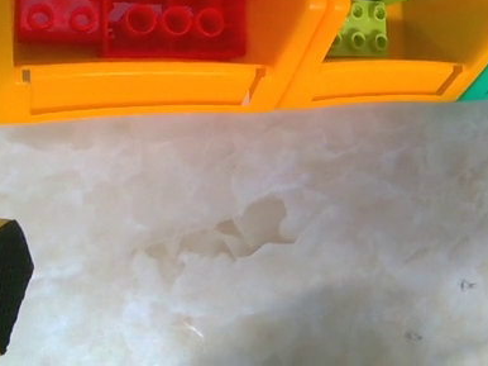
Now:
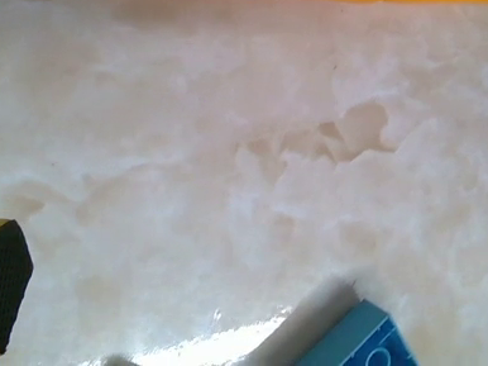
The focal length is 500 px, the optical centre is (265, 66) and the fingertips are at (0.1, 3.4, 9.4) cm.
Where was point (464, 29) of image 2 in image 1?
[363, 118]
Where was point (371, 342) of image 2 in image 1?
out of view
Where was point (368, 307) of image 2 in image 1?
out of view
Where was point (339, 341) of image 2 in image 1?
out of view
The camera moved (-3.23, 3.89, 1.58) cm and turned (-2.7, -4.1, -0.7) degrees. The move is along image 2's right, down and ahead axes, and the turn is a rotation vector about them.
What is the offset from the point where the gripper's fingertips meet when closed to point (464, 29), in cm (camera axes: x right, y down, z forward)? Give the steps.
In image 1: (363, 118)
Lens distortion: small
With the camera's turn undone = (363, 118) rotated by (2.7, 4.1, 0.7) degrees = (400, 96)
Disparity in y = 96 - 29 = 67 px
Pixels from centre = 96 - 66 = 30 px
Depth = (focal length · move down - pixels from centre · move ahead) / disparity = (500 · 3.89 - 30 · 1.58) / 67 = (1945 - 47.4) / 67 = 1897.6 / 67 = 28.3 cm
Right of the camera = (x - centre x) · depth / focal length = (464 - 265) · 28.3 / 500 = 11.3 cm
Down from the camera = (y - centre y) · depth / focal length = (29 - 66) · 28.3 / 500 = -2.1 cm
From the fingertips = (right, down, depth) - fingertips = (11.3, -2.1, 28.3) - (0.1, 3.4, 9.4) = (11.2, -5.5, 18.9) cm
Between the fingers? no
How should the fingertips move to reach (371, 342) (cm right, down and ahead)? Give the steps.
In image 1: out of view, so can't triangulate
Depth ≈ 21.8 cm
Right of the camera ≈ 4.7 cm
Down from the camera ≈ 12.2 cm
From the fingertips = (right, down, depth) - fingertips = (4.7, 12.2, 21.8) - (0.1, 3.4, 9.4) = (4.6, 8.8, 12.4) cm
Between the fingers? no
